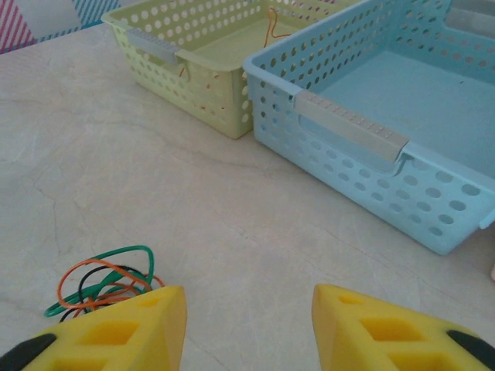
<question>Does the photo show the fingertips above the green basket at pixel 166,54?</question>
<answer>no</answer>
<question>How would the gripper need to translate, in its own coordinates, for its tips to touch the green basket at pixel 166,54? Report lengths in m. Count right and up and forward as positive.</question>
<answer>(-0.073, 0.059, 0.234)</answer>
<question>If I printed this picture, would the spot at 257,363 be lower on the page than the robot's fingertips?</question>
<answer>yes</answer>
